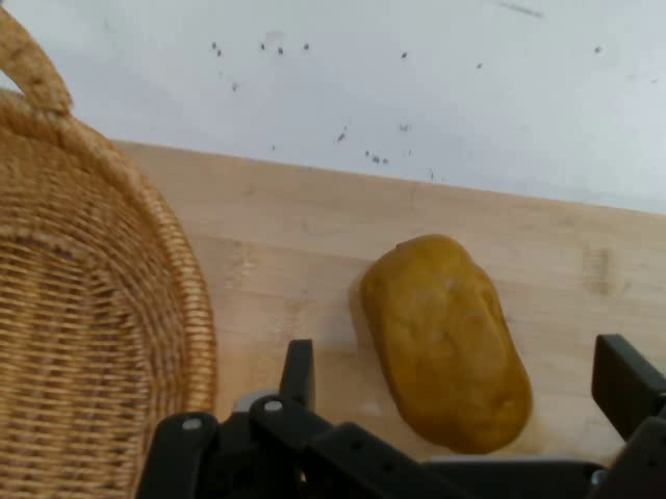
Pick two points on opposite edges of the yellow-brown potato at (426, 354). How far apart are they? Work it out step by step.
Actual size ≈ 5.3 cm
Endpoints: (383, 371), (506, 325)
Size in the image = sqrt((506 - 383)^2 + (371 - 325)^2) = 131 px
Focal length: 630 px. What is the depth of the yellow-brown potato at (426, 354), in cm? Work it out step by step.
Depth = focal length * actual size / size in the image = 630 * 5.3 / 131 = 25.5 cm
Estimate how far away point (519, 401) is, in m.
0.244
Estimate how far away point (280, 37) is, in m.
0.371
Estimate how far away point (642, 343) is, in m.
0.290
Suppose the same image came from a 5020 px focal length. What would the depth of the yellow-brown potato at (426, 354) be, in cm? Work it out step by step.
Depth = focal length * actual size / size in the image = 5020 * 5.3 / 131 = 203.1 cm
